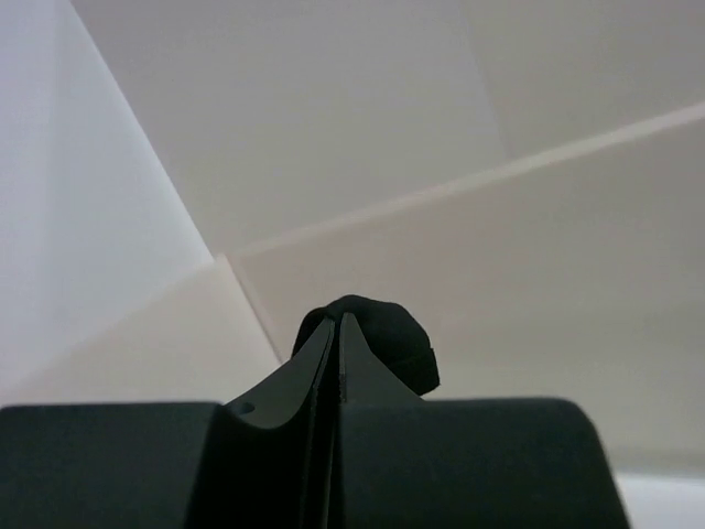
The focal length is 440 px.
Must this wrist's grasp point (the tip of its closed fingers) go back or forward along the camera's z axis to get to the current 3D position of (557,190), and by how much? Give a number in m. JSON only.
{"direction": "forward", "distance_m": 0.441}

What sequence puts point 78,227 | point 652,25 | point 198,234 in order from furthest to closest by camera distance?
point 198,234 > point 78,227 > point 652,25

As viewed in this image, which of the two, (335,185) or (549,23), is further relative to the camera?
(335,185)

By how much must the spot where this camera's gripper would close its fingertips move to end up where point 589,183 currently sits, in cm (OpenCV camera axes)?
(31.5, -13.1, 41.7)

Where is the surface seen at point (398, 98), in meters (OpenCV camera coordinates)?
(0.068, -0.262, 0.666)

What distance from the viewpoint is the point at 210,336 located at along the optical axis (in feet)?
3.15

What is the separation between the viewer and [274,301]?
1.01 m

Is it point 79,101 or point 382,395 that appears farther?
point 79,101

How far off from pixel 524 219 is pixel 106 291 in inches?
28.98

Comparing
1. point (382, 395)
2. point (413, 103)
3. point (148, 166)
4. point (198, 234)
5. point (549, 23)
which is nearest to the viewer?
point (382, 395)

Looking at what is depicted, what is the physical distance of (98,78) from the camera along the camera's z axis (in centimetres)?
84.6

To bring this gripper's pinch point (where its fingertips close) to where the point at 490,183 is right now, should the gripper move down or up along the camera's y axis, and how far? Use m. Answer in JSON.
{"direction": "up", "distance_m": 0.143}

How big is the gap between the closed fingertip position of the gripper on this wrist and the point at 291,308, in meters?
0.85

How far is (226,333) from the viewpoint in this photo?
3.254 ft

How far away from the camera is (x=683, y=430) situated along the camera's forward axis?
2.166ft

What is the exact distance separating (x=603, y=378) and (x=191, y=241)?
2.762 ft

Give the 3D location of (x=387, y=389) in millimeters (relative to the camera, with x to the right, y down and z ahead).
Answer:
(6, 24, 84)

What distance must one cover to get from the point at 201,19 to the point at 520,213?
0.66 meters

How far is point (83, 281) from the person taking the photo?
76.7 centimetres

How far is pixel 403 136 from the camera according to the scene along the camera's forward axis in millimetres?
687

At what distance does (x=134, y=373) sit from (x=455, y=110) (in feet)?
2.40

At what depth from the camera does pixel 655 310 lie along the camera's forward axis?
0.60 meters

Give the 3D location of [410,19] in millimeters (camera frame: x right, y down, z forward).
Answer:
(79, -353, 609)

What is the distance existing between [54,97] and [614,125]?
0.91 meters

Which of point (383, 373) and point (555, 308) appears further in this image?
point (555, 308)

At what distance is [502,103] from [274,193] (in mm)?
464

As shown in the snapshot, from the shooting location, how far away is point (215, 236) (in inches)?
40.12
